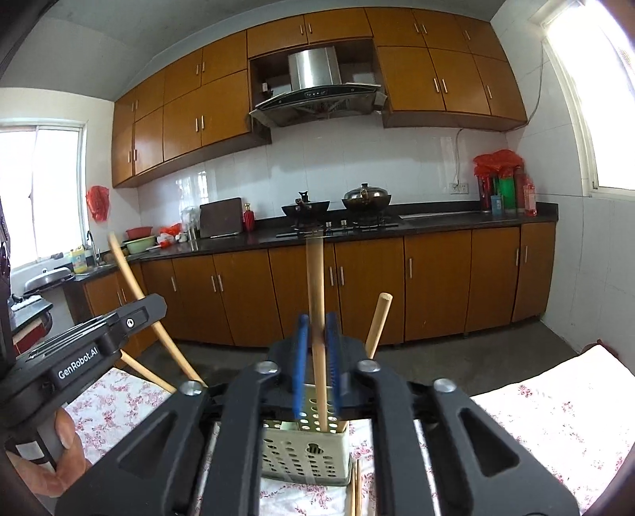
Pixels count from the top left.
Q1. Which sits in front relative to the camera, the perforated holder @ (308, 457) or the surface at (518, 167)?
A1. The perforated holder @ (308, 457).

Q2. depth from camera for the surface at (396, 311)
Give it in meters.
A2. Roughly 1.37 m.

Q3. The surface at (447, 210) is how far from the camera? Give it in meters.
A3. Roughly 1.69 m.

Q4. Of the surface at (435, 106) and the surface at (193, 127), which lies nearer to the camera?
A4. The surface at (435, 106).

Q5. Determine whether the surface at (424, 69) is positioned at a distance of less than 2 m from the camera. Return a boolean.
A5. True

Q6. What is the true 3D distance from the perforated holder @ (308, 457) to the surface at (424, 69)? Give it in meters.
A6. Roughly 1.91 m.

Q7. distance camera the surface at (416, 196)
Give it in meters.
A7. Roughly 1.73 m.

Q8. What is the direct line distance between the surface at (447, 210) and the surface at (518, 167)? Give it in meters.
A8. Roughly 0.73 m.

